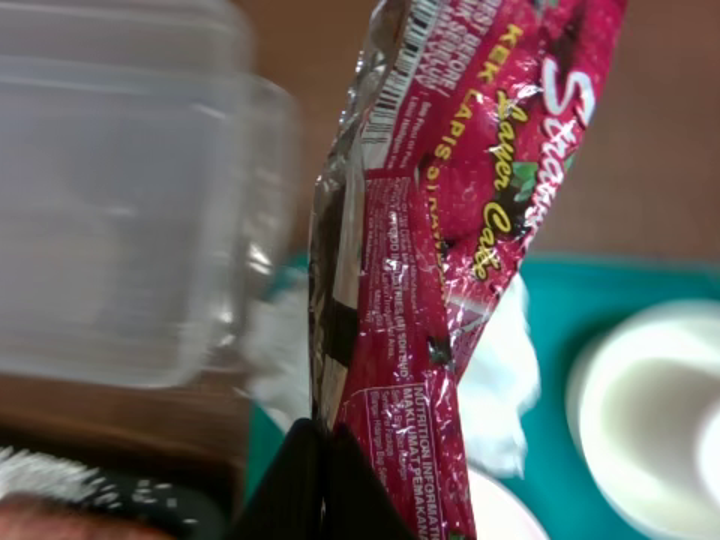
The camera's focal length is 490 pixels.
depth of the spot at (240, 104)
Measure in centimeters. The depth is 32.0 cm.
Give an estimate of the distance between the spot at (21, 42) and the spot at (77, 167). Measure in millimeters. Looks like 100 mm.
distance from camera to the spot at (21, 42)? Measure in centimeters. I'd estimate 32.2 cm.
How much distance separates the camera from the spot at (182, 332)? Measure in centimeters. Somewhere near 31.1 cm.
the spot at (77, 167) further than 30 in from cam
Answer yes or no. No.
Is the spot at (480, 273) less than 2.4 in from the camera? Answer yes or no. No.
